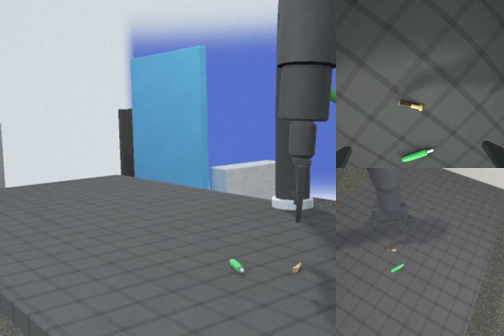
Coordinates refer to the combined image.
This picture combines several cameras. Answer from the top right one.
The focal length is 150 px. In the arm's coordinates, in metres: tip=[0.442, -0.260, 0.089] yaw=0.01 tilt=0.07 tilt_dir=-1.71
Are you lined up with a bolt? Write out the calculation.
Bolt: pixel (411, 105)
Where the gripper would land: (414, 107)
Offset right in the image ≈ -0.003 m
Offset up in the image ≈ 0.002 m
Image right, in the arm's axes = (cos(yaw), sin(yaw)) = (cos(0.01), sin(0.01)) = (1.000, 0.010)
Image up, in the arm's axes = (-sin(yaw), cos(yaw)) = (-0.010, 1.000)
Move = offset right * image right + offset up * image up = -0.003 * (1.000, 0.010) + 0.002 * (-0.010, 1.000) = (-0.003, 0.002) m
Target = tip + move = (0.442, -0.260) + (-0.003, 0.002) = (0.439, -0.258) m
Length of the move = sqrt((-0.003)^2 + 0.002^2) = 0.004 m
Lined up (within 0.02 m)? 0.004 < 0.02, so yes
